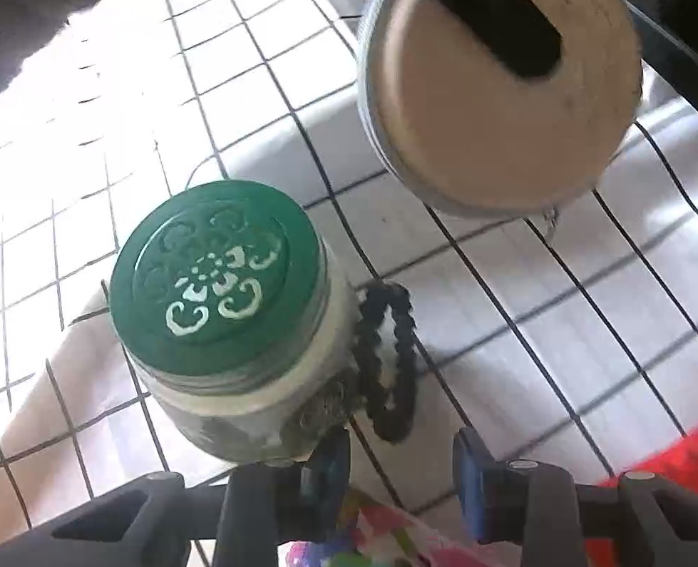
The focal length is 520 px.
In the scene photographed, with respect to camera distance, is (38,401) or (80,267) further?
(80,267)

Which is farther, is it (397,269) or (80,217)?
(80,217)

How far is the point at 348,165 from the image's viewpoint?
240mm

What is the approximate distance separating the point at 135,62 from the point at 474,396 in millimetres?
303

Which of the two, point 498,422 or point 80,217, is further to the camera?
point 80,217

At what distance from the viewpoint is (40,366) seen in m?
0.233

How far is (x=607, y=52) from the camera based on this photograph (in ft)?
0.494

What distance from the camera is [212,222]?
159 millimetres

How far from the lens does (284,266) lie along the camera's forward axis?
0.148 metres

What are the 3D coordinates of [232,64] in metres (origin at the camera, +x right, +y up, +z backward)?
(-0.066, 0.121, -0.270)

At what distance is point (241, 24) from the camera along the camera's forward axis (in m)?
0.285

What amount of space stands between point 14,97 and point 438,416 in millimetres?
405

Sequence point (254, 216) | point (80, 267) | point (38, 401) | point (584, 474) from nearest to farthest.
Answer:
1. point (254, 216)
2. point (584, 474)
3. point (38, 401)
4. point (80, 267)

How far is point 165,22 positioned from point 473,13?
0.260 m

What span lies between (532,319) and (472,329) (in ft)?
0.092

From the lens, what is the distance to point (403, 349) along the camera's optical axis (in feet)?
0.639

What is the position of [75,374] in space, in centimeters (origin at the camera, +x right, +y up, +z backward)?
(-13.3, -4.2, -22.7)

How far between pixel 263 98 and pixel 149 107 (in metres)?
0.094

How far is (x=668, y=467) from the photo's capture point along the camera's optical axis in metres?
0.178

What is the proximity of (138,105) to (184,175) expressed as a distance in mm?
87

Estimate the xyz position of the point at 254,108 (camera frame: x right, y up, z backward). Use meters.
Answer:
(-0.048, 0.087, -0.249)

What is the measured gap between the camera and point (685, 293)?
21.6 cm

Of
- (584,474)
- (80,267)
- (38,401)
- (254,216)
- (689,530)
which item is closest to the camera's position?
(689,530)
